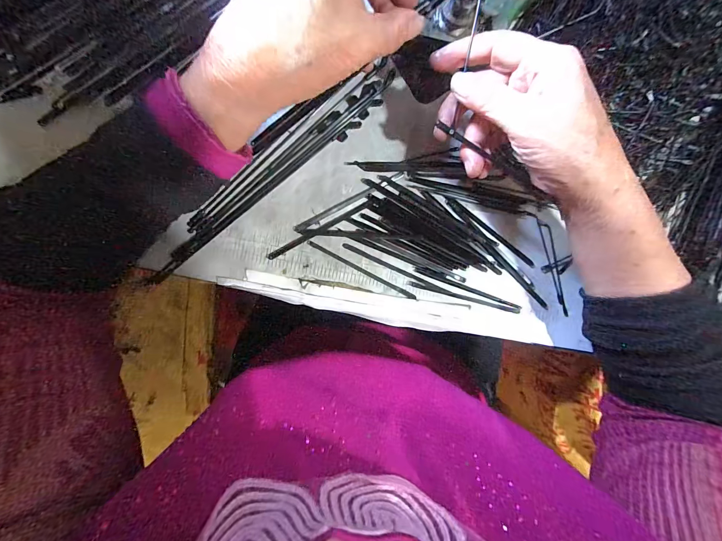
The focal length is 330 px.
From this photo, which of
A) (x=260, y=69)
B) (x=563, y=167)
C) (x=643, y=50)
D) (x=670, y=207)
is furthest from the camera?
(x=670, y=207)

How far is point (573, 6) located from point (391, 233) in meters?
0.23

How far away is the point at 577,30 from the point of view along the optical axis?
260 millimetres

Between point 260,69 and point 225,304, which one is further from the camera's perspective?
point 225,304

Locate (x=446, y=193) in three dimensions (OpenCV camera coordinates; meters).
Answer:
(0.072, -0.065, 0.273)

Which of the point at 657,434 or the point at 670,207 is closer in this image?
the point at 657,434

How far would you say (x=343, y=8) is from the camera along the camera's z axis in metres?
0.16

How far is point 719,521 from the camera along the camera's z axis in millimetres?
181

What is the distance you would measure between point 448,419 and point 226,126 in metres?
0.25

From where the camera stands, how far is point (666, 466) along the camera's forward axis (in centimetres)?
21.1

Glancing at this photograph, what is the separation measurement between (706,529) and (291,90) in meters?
0.33

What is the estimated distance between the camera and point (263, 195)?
261 mm

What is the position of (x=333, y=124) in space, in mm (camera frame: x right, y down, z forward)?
(-22, -117, 262)

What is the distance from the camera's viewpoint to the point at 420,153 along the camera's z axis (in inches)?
10.55

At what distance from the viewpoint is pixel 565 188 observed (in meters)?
0.20

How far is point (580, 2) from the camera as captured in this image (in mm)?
255

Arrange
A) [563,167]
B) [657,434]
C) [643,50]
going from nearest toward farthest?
[563,167] < [657,434] < [643,50]

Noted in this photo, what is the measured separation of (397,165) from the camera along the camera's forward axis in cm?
26.9

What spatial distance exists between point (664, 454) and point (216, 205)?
0.37 meters

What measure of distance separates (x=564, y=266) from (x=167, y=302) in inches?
19.24

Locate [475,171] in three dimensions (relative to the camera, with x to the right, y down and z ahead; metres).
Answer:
(0.079, -0.068, 0.223)

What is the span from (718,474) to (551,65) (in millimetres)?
267
